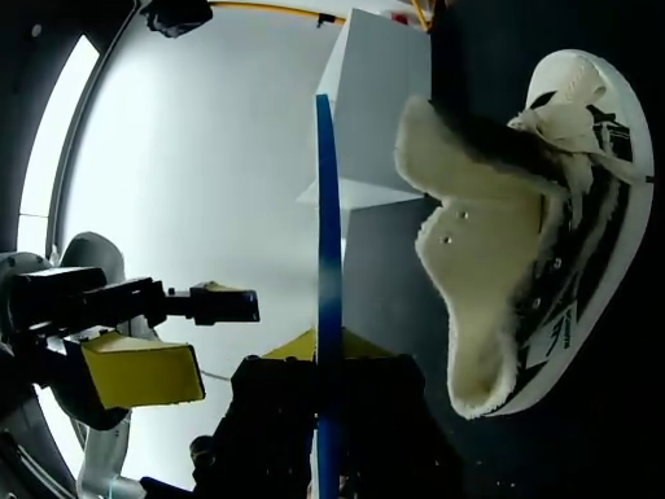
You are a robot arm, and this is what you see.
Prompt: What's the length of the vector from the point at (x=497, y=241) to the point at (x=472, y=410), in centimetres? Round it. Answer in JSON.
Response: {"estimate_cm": 12}

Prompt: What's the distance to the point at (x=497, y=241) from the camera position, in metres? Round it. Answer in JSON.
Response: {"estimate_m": 0.14}

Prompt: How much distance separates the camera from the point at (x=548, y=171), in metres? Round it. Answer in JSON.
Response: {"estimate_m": 0.08}

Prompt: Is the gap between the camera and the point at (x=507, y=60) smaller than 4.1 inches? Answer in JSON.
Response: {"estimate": false}

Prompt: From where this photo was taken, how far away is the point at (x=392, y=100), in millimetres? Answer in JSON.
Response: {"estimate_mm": 330}

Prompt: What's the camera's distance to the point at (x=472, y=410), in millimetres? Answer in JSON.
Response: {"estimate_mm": 149}

